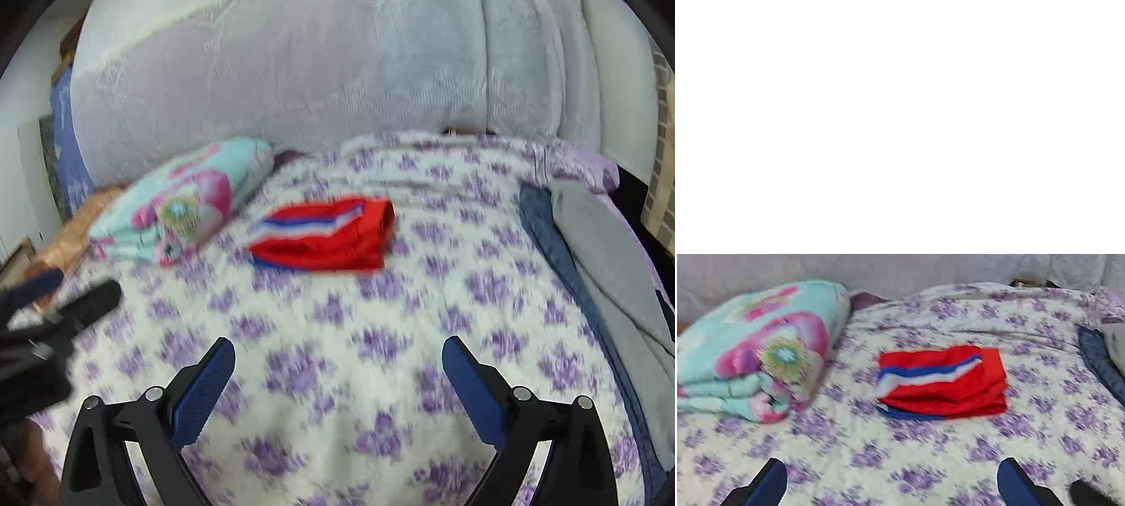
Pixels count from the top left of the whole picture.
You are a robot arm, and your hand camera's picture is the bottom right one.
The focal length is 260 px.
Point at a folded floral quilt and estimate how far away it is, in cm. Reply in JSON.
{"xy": [747, 362], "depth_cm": 35.8}
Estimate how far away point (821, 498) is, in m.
0.287
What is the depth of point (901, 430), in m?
0.381
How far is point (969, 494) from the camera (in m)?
0.286
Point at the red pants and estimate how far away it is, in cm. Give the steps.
Pixel: (942, 383)
Opposite edges: (876, 388), (1006, 378)
Span in the image = sqrt((1006 - 876)^2 + (388 - 378)^2) = 130 px
Real span: about 21.3 cm
Distance = focal length * real span / span in the image = 260 * 21.3 / 130 = 42.6 cm
